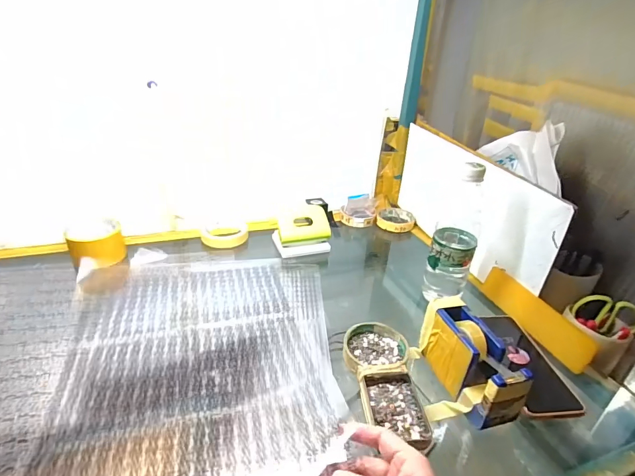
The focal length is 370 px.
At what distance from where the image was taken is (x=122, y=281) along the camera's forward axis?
1.992ft

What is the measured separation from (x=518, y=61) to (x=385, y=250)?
0.52 m

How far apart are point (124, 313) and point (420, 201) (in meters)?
0.63

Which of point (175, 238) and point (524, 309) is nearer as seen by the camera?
point (524, 309)

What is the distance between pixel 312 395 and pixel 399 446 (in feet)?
0.38

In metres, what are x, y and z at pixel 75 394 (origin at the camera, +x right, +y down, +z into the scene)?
(-0.277, 0.179, 0.429)

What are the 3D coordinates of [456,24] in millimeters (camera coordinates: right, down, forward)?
(337, -520, 911)

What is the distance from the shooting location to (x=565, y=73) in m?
0.66

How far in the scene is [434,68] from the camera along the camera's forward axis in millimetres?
899

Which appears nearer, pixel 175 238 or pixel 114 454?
pixel 114 454

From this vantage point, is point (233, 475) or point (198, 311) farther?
point (198, 311)

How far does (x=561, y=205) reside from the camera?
0.50 m

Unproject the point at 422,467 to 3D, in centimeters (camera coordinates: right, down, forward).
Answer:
(8.4, 18.5, 30.2)

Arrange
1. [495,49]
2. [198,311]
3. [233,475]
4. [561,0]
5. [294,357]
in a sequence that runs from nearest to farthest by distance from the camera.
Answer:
1. [233,475]
2. [294,357]
3. [198,311]
4. [561,0]
5. [495,49]

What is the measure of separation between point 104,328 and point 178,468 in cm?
24.7

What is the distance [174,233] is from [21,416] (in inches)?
16.67

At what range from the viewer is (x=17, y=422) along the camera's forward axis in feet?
1.30

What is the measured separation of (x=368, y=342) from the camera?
0.51 metres

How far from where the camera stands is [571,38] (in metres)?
0.63

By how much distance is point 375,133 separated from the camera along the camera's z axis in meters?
0.88

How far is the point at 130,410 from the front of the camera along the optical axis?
415 mm

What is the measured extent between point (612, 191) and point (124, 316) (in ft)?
2.50

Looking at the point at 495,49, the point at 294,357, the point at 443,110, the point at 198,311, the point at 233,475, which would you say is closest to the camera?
the point at 233,475
